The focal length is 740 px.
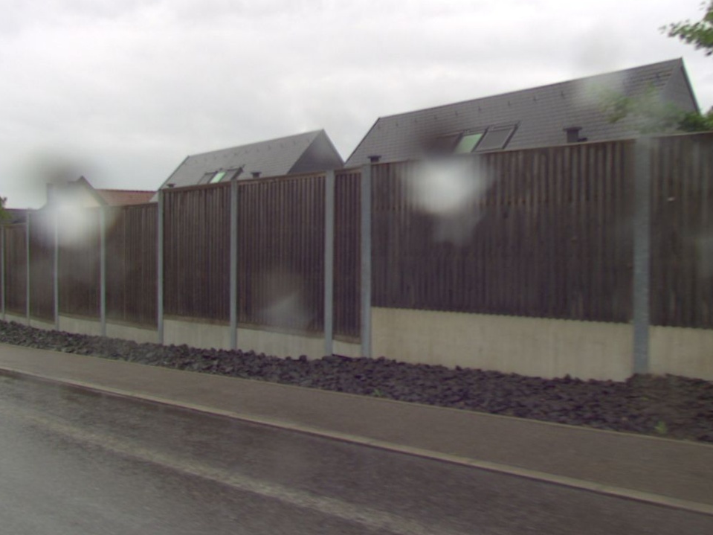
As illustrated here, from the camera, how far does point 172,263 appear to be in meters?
14.2

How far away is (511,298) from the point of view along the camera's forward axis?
9.06 meters

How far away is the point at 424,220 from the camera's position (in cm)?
985

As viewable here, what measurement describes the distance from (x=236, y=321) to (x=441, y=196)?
15.8 feet

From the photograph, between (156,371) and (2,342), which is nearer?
(156,371)

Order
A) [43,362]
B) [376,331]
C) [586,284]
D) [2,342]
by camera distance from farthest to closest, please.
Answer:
[2,342]
[43,362]
[376,331]
[586,284]

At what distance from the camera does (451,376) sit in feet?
29.9

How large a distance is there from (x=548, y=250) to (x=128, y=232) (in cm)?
964

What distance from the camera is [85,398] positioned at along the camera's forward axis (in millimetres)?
16669

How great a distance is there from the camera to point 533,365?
8.87 m

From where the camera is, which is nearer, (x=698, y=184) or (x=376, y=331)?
(x=698, y=184)

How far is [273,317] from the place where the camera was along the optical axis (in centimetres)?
1214

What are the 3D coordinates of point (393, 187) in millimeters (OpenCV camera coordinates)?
(513, -1062, 10185)

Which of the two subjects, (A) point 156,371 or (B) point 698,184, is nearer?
(B) point 698,184

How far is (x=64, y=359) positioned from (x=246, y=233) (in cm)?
396

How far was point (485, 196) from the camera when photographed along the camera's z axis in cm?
926

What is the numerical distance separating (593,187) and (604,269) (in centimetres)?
90

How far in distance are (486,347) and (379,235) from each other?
2204mm

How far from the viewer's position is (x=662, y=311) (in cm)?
787

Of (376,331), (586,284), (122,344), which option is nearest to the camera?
(586,284)

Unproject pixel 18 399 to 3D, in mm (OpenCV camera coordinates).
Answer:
(-9409, 3551, 20662)

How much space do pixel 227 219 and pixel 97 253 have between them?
16.6ft

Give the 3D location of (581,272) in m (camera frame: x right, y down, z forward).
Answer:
(2.57, 0.06, 8.49)
